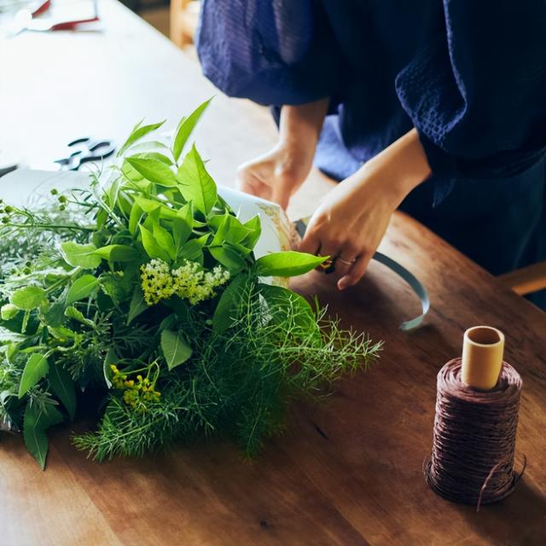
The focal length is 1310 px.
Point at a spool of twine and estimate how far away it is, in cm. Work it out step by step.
Pixel: (473, 438)
Endpoints: (460, 358), (470, 503)
Apparent span = √((470 - 460)² + (503 - 358)²) = 145 px
Actual span ≈ 13.4 cm
Distance from the camera = focal length × actual span / apparent span = 1310 × 13.4 / 145 = 121.1 cm
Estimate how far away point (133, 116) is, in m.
1.922
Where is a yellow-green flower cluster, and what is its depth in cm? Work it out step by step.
Pixel: (180, 281)
Endpoints: (142, 281), (229, 279)
Apparent span = √((229 - 142)² + (281 - 279)²) = 87 px
Actual span ≈ 8.4 cm
Distance from the camera = focal length × actual span / apparent span = 1310 × 8.4 / 87 = 126.5 cm
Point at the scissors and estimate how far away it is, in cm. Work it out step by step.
Pixel: (85, 153)
Endpoints: (55, 162), (112, 143)
Apparent span = √((112 - 55)² + (162 - 143)²) = 60 px
Actual span ≈ 8.1 cm
Distance from the camera = focal length × actual span / apparent span = 1310 × 8.1 / 60 = 176.8 cm
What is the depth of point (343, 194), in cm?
150.1
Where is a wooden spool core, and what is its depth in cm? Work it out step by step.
Pixel: (482, 357)
Endpoints: (479, 388), (485, 326)
Apparent span = √((485 - 479)² + (388 - 326)²) = 62 px
Actual span ≈ 5.6 cm
Distance from the camera = focal length × actual span / apparent span = 1310 × 5.6 / 62 = 118.3 cm
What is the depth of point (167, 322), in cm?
129.2
